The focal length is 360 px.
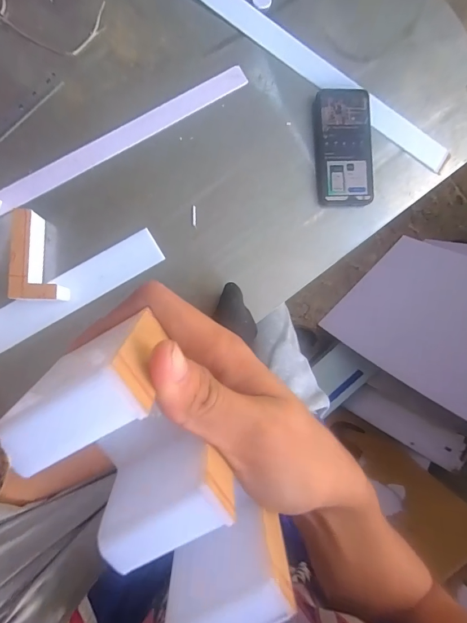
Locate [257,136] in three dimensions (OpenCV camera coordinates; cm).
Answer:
(3.4, -25.0, 51.8)

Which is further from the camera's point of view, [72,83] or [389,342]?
[389,342]

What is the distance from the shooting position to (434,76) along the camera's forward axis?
55.6 centimetres

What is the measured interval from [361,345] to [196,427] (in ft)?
3.952

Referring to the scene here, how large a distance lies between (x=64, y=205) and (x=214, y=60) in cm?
29.4

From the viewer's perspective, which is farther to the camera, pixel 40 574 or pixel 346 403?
pixel 346 403

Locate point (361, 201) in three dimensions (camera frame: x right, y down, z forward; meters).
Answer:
(0.186, -0.160, 0.527)

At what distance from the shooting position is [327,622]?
0.245 meters

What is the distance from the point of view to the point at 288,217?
0.525 meters

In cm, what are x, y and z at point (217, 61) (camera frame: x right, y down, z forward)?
(-2.3, -35.5, 51.5)

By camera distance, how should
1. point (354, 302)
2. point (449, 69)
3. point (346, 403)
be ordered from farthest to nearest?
point (354, 302) → point (346, 403) → point (449, 69)

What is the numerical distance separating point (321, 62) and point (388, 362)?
2.963 ft

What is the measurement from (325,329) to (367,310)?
6.80 inches

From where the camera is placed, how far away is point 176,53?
20.05 inches

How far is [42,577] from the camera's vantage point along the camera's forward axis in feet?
1.283

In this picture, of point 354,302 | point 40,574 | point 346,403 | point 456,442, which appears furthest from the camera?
point 354,302

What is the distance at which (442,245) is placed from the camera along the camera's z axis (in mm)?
1357

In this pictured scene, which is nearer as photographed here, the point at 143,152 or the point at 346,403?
the point at 143,152

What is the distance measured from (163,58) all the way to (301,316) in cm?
93.9

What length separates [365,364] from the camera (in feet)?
3.956

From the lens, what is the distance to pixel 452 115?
0.569 metres

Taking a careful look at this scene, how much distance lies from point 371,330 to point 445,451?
0.434 meters

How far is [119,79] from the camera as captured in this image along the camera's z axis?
1.642 feet
